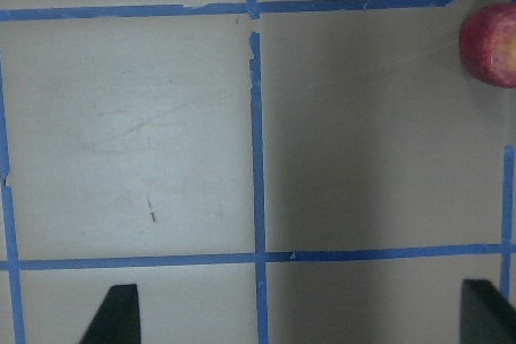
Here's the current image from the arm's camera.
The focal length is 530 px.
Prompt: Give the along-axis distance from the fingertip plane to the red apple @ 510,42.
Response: 27.7 centimetres

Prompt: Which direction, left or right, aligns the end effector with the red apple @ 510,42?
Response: right

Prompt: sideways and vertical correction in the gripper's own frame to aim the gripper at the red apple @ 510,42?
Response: right: 19.2 centimetres, then up: 7.7 centimetres

